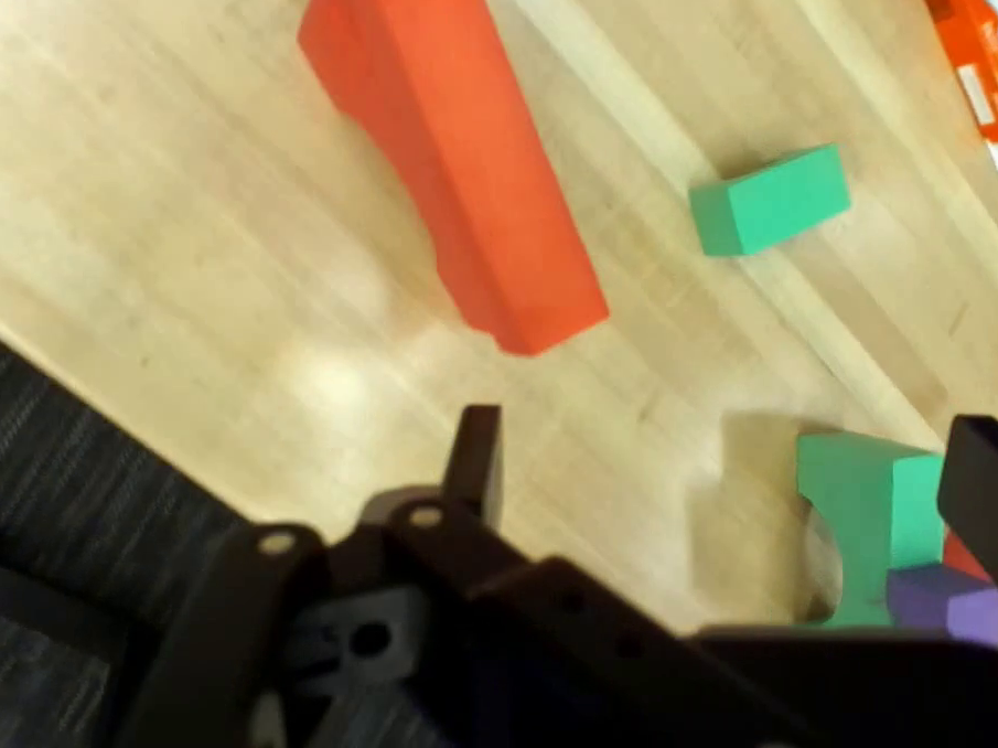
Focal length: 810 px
width of the small green block at pixel column 751, row 211? (Unit: cm)
Roughly 3.9 cm
i need the depth for the purple block at pixel column 943, row 600
(Unit: cm)
Roughly 39.4 cm
Tell me the actual length of the small green block at pixel column 751, row 211. (Unit: cm)
Roughly 8.4 cm
Camera distance of the small green block at pixel column 751, row 211? (Unit: cm)
Roughly 41.8 cm
Estimate the true distance between the small green block at pixel column 751, row 211 and the purple block at pixel column 943, row 600. (Unit: cm)
Roughly 21.5 cm
